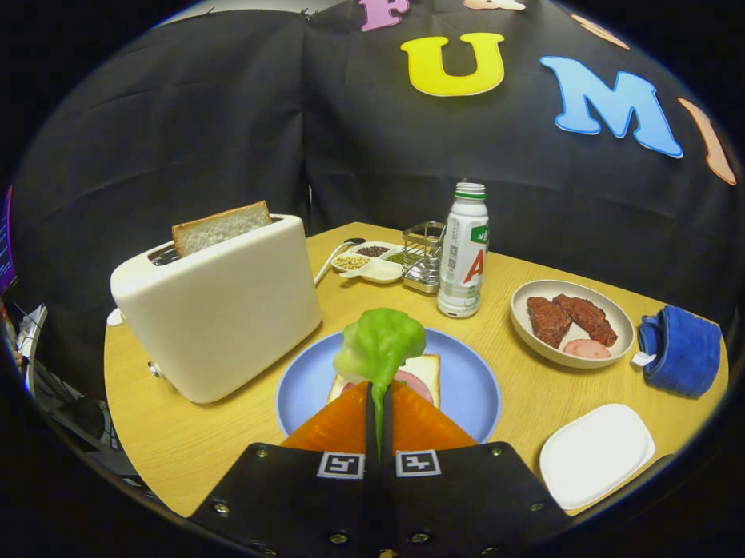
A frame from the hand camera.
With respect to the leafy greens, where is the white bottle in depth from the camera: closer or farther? farther
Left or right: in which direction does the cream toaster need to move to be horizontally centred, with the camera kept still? right
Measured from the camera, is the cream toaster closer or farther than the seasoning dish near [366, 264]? closer
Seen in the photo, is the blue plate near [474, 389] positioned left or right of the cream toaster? right
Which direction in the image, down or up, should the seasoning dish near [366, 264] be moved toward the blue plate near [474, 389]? down
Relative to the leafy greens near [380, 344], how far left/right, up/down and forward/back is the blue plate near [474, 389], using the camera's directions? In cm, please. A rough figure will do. 9 to the right / 8 down / 7 forward
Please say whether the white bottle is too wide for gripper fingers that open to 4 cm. yes
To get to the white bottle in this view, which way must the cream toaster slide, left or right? right
